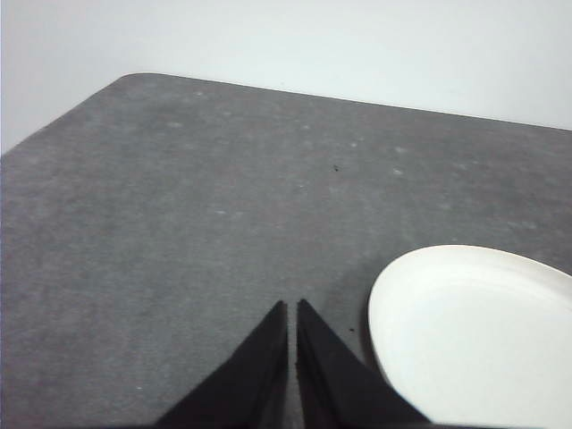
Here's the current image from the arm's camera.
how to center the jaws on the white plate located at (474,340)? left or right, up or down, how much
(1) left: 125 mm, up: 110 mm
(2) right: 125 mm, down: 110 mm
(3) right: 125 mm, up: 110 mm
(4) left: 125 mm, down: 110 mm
2
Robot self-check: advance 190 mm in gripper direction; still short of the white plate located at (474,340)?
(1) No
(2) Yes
1
